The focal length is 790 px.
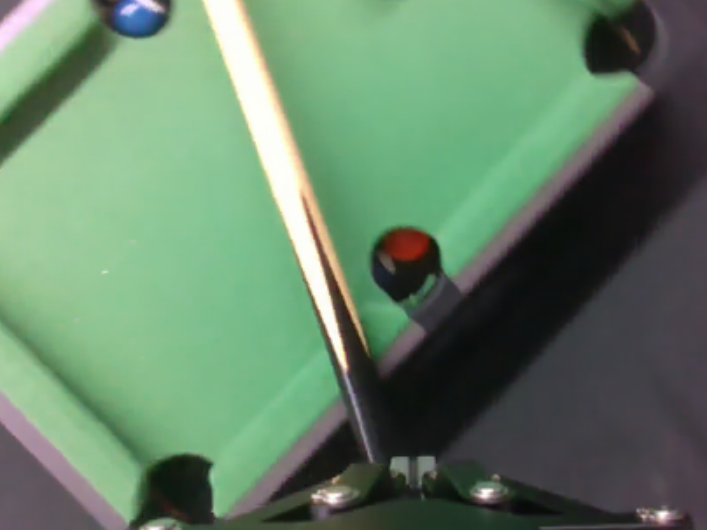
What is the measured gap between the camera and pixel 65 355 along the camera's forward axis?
372 mm

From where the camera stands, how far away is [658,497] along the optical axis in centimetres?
41.1

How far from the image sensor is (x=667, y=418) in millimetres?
412

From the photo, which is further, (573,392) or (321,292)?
(573,392)

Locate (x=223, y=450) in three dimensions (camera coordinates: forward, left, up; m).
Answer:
(0.367, 0.058, -0.084)

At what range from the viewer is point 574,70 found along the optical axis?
1.194ft

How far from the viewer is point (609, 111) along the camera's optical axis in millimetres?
348

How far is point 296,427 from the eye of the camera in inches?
13.84

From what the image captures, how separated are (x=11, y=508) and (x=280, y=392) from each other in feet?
0.557

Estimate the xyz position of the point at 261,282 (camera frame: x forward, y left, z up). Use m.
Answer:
(0.369, 0.042, -0.008)

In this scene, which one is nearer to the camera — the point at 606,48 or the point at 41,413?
the point at 41,413

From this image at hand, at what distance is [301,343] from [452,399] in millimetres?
98

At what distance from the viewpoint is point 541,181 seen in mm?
348

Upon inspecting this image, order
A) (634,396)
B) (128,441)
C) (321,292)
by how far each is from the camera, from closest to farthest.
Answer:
1. (321,292)
2. (128,441)
3. (634,396)

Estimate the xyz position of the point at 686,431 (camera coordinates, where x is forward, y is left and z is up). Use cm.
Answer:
(41.2, -17.8, -8.9)

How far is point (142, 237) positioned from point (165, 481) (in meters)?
0.112

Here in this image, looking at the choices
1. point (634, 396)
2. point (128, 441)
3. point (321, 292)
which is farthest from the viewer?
point (634, 396)

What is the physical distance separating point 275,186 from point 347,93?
0.202 ft

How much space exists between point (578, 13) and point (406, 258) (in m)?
0.144

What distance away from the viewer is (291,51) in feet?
1.221

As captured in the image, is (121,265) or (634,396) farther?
(634,396)

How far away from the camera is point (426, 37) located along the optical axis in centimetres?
36.9

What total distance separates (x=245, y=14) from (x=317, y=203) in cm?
9.4
